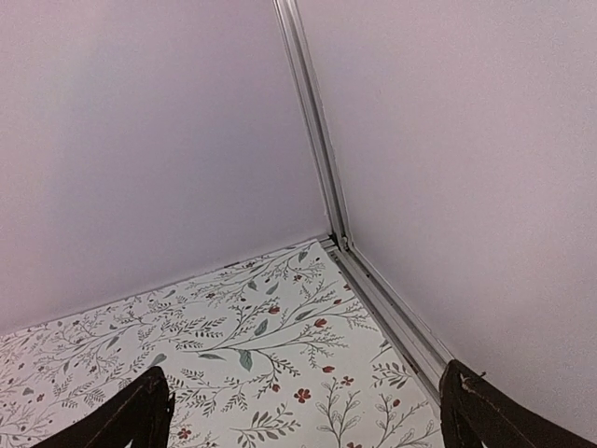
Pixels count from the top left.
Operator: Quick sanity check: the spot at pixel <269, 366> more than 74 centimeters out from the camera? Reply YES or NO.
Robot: NO
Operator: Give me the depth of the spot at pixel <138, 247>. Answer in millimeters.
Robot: About 537 millimeters.
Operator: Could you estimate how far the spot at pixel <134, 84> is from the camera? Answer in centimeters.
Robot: Looks like 44.9 centimeters.
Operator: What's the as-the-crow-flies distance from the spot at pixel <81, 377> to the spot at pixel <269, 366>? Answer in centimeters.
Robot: It's about 29.0 centimeters.
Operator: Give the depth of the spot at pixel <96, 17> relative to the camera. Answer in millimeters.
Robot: I'd say 388 millimeters.
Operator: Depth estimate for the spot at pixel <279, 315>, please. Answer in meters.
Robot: Its depth is about 0.402 meters.
